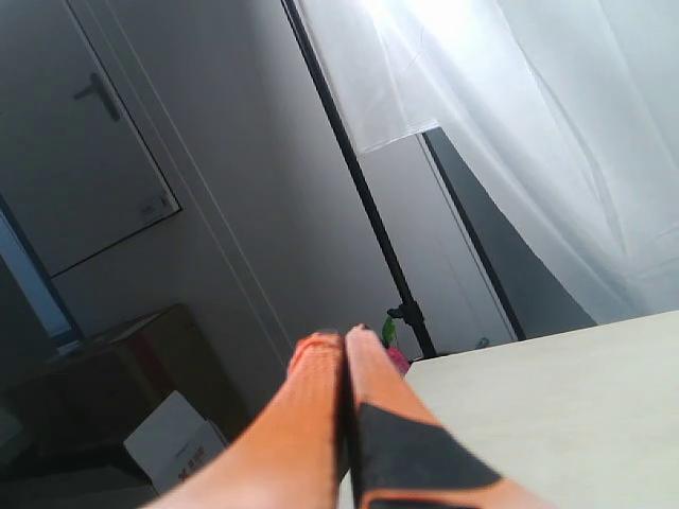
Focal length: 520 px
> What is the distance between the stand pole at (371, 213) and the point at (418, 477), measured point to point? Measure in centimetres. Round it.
78 centimeters
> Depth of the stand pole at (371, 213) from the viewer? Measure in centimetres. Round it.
85 centimeters
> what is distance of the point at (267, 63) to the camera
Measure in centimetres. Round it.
121 centimeters
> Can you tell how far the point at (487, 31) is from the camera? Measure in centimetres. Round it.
71 centimeters
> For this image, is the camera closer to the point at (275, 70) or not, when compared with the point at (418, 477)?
no
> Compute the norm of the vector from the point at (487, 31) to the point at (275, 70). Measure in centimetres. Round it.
61 centimeters
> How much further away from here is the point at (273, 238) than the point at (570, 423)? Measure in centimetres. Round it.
83 centimeters
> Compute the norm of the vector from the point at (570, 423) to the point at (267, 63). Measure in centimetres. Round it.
98 centimeters
